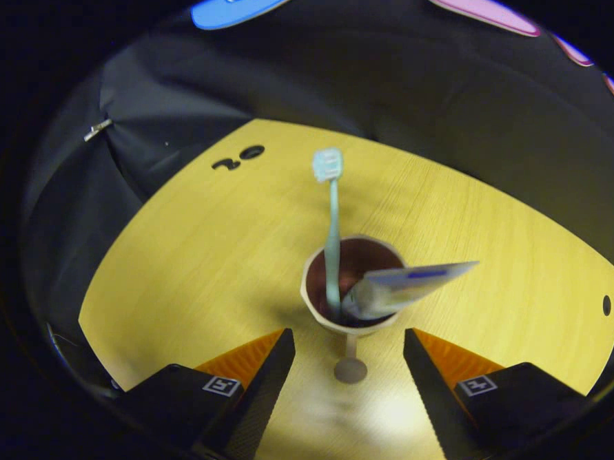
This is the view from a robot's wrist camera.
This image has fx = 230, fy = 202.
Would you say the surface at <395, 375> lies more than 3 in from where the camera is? yes
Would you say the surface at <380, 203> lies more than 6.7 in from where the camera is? yes
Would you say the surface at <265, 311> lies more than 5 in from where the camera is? yes
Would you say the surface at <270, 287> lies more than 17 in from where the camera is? no
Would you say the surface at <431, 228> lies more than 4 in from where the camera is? yes
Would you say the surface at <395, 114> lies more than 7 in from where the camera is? yes
